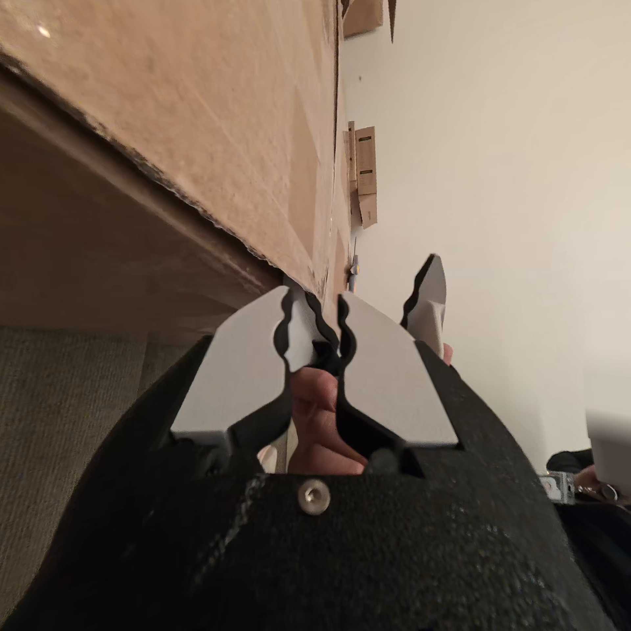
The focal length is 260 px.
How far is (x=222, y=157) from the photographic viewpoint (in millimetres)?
96

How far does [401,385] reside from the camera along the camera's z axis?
0.251ft

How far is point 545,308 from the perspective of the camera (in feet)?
3.827

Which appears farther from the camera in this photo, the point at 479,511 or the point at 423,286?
the point at 423,286

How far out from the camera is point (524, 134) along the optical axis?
1.390 meters

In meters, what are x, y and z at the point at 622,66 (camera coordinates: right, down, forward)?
(1.583, -1.285, 1.364)

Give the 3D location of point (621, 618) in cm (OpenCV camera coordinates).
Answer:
(28.7, 28.4, 24.8)

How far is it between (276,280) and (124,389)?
461 millimetres

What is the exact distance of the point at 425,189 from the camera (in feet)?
4.707

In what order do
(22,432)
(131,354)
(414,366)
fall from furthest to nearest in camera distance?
(131,354), (22,432), (414,366)

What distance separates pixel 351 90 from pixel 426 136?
25.18 inches

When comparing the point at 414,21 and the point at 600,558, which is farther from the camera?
the point at 414,21

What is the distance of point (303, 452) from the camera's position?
0.178 m

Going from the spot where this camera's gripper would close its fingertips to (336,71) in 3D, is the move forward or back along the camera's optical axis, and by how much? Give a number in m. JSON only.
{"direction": "forward", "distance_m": 0.218}

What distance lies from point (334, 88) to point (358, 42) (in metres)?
2.195

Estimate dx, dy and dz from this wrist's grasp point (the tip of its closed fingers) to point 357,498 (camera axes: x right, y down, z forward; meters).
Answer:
(0.008, 0.045, -0.094)

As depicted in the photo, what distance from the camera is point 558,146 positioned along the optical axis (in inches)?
52.58

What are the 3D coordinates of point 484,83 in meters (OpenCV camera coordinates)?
(0.971, -1.336, 1.523)

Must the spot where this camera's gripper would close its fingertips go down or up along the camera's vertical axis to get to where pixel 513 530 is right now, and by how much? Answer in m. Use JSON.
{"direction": "down", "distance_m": 0.051}

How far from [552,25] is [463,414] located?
258.2 centimetres

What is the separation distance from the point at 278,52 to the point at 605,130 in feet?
6.553

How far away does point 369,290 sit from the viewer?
1.370 metres

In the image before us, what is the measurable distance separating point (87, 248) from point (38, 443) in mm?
420

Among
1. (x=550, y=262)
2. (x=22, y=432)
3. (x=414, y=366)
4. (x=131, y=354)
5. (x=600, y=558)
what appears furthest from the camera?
(x=550, y=262)

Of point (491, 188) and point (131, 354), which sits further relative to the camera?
point (491, 188)

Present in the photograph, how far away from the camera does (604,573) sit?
276 millimetres

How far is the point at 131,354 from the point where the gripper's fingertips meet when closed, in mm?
490
